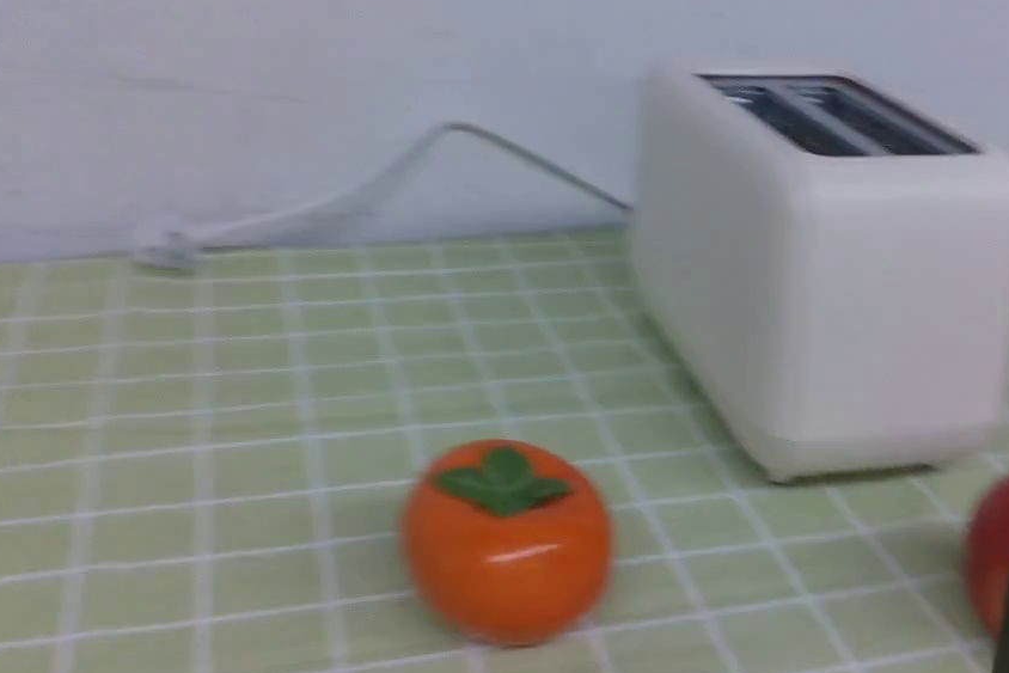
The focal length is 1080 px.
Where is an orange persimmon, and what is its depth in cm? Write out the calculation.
Position in the image: (506, 539)
Edge pixels: (418, 481), (597, 601)
Size in the image = sqrt((597 - 418)^2 + (601 - 481)^2) = 216 px
True size ≈ 8.0 cm
Depth = focal length * true size / size in the image = 1080 * 8.0 / 216 = 40.0 cm
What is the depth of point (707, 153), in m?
0.493
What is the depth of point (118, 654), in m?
0.390
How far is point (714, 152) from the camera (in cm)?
48.8
